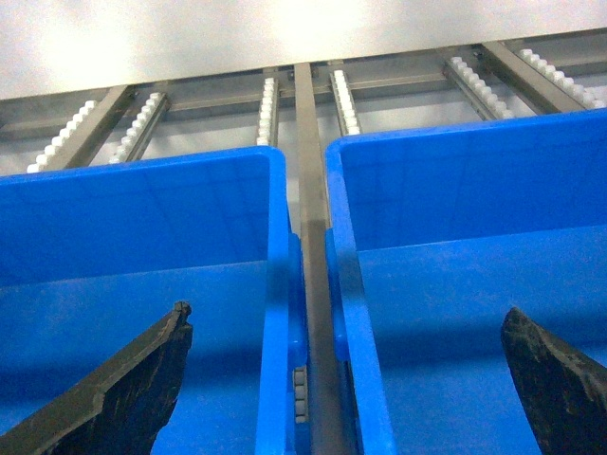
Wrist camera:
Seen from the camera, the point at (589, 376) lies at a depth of 3 in.
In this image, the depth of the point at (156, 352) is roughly 3 in.
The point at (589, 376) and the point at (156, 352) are 3 in apart.
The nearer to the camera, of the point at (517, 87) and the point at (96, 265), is the point at (96, 265).
